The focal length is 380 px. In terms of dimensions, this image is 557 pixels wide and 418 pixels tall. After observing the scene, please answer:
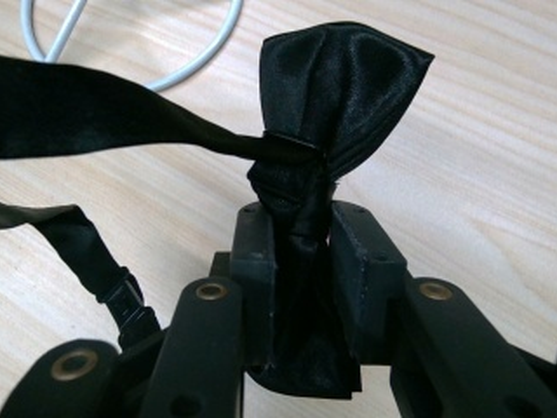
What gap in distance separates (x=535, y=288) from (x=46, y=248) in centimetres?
24.5

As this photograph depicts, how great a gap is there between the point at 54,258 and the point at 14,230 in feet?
0.095

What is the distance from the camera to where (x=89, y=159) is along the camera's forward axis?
20.7cm

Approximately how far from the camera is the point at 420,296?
0.071 metres

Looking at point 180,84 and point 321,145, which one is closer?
point 321,145

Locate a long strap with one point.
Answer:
[30,112]

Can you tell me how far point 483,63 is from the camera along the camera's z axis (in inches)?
8.00

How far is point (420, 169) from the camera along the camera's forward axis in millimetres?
193

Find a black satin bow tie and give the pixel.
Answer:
(335, 96)

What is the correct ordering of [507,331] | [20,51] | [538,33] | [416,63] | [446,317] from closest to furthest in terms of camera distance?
1. [446,317]
2. [416,63]
3. [507,331]
4. [538,33]
5. [20,51]

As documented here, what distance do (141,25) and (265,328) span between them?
8.43 inches

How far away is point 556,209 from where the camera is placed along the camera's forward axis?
0.607ft

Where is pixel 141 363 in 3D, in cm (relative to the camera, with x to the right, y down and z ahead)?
(-2.3, 2.6, 6.3)

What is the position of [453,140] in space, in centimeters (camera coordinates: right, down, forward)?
(8.9, -3.5, 19.5)

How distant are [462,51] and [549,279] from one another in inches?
4.87

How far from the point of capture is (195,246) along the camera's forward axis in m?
0.193

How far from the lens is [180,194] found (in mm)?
199

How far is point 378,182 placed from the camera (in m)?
0.193

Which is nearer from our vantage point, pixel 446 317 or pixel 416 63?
pixel 446 317
